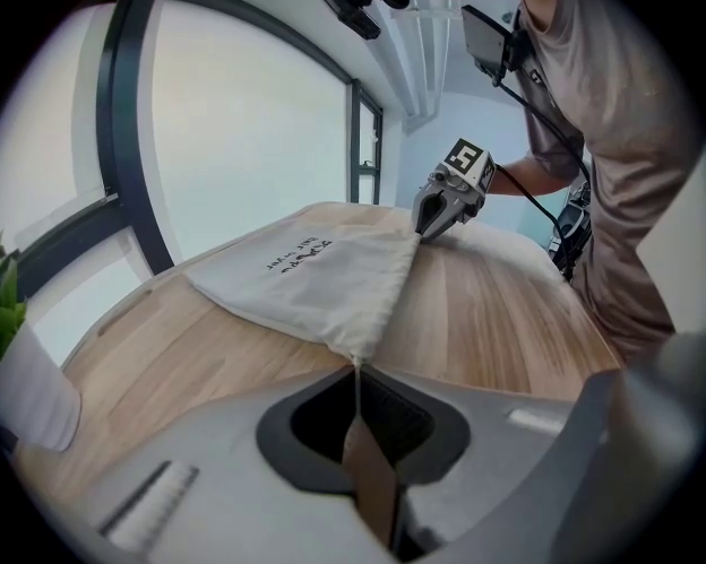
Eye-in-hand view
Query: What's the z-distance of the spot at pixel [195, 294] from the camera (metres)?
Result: 0.159 m
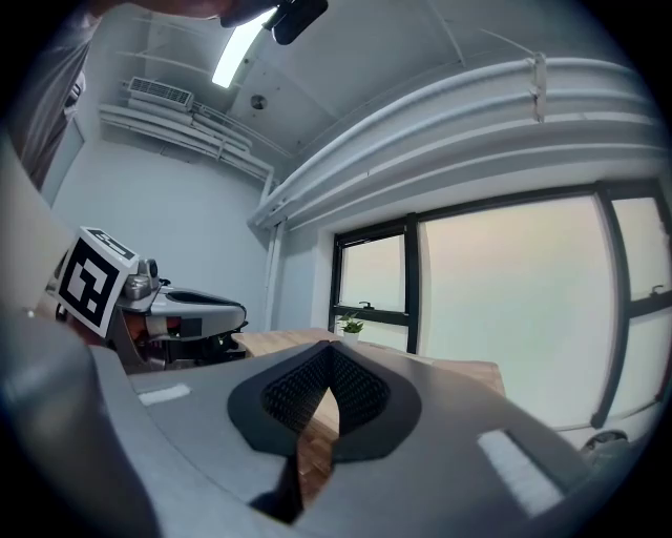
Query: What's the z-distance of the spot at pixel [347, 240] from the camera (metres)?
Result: 1.775 m
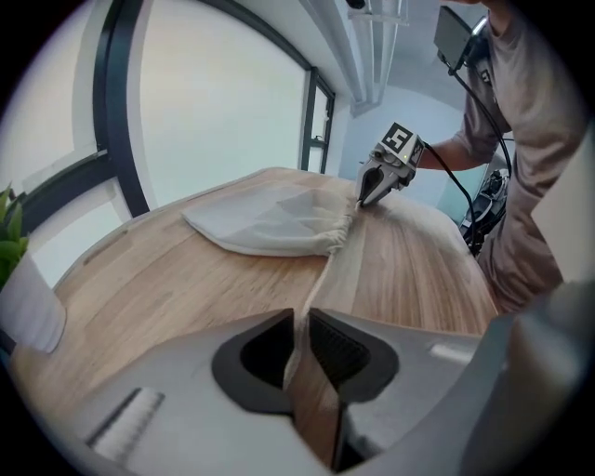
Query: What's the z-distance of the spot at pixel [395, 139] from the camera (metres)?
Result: 0.216 m
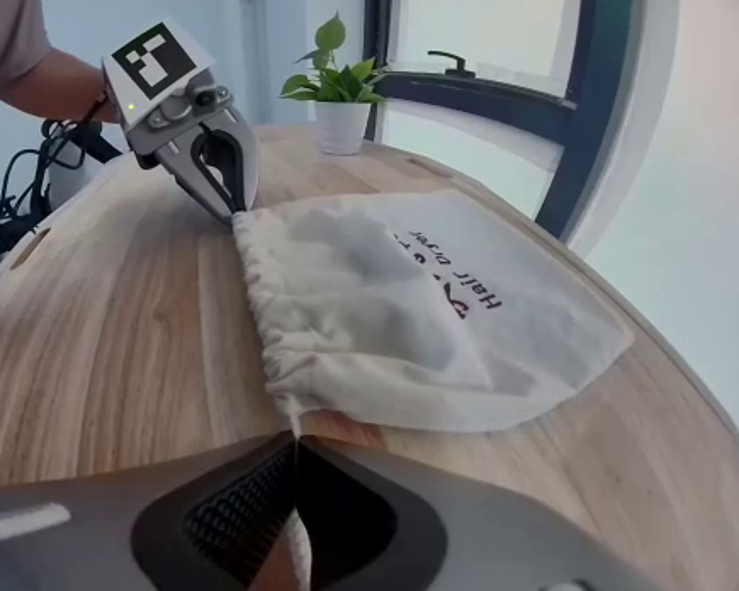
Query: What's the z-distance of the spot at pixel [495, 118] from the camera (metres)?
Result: 0.642 m
